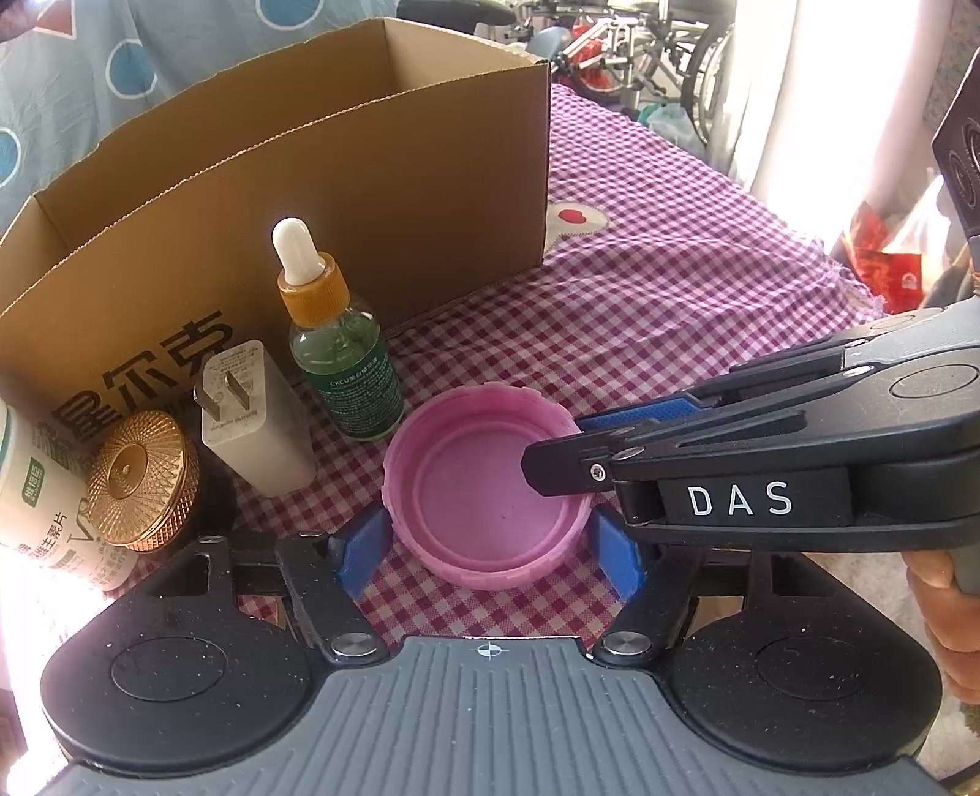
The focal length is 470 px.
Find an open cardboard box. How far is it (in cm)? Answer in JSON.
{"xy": [318, 183], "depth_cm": 13.6}
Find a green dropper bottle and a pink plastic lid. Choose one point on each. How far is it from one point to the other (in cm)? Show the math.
Green dropper bottle: pixel (339, 348), depth ≈ 13.8 cm
Pink plastic lid: pixel (484, 490), depth ≈ 15.6 cm
Offset in the image plane ≈ 6.4 cm
Depth offset = 15.6 - 13.8 = 1.8 cm
Distance = √(offset in the image plane² + depth offset²) = √(6.4² + 1.8²) = 6.6 cm
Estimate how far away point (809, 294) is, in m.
0.215
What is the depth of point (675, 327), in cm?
20.0
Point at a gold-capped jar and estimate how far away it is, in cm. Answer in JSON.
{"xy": [144, 480], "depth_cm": 12.6}
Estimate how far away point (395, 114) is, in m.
0.130
